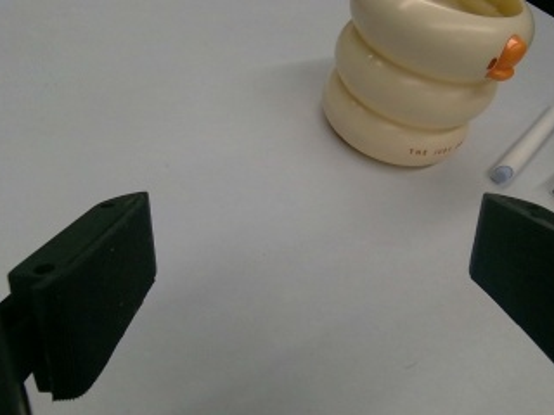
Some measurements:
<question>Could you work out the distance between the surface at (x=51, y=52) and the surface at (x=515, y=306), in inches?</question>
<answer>12.1 in.</answer>
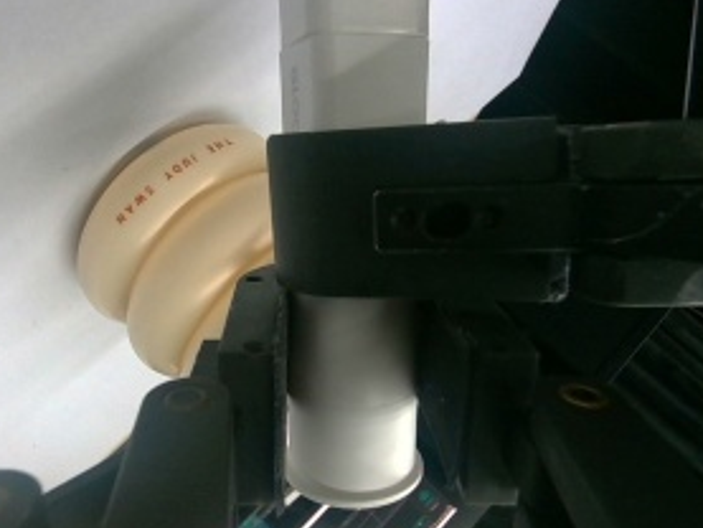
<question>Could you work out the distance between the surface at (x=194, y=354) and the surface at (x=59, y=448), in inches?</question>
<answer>8.7 in.</answer>
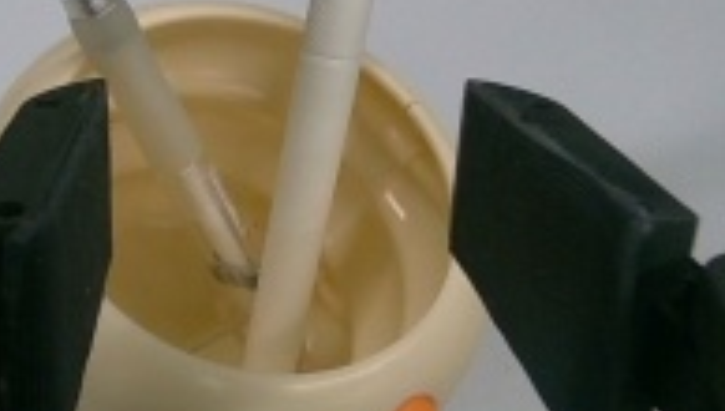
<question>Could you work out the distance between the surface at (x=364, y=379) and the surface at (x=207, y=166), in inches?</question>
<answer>2.2 in.</answer>
